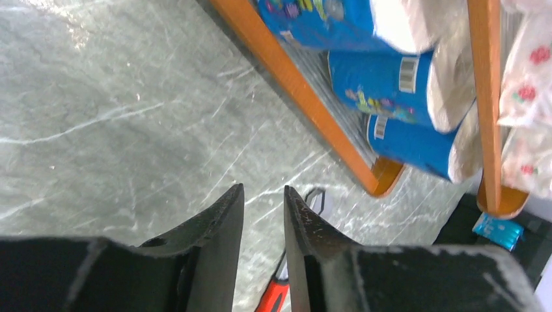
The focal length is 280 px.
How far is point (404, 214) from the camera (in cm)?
56.4
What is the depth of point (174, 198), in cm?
23.9
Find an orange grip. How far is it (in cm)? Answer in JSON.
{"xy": [273, 298], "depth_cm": 35.2}
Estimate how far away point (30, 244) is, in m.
0.034
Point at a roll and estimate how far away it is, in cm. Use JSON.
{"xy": [353, 25], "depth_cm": 15.6}
